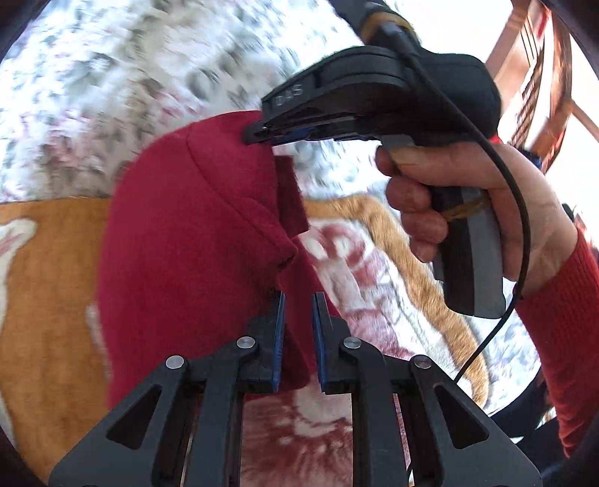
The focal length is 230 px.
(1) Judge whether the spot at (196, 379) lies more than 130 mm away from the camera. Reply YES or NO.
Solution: NO
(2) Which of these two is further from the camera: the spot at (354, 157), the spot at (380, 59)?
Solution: the spot at (354, 157)
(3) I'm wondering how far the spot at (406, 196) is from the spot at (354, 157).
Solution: 328 mm
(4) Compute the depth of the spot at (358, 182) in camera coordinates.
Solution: 434 mm
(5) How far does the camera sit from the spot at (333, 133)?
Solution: 161 mm
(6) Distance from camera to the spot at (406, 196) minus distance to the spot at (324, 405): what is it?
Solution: -65 mm
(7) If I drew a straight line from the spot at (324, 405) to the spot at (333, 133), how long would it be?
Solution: 230 mm
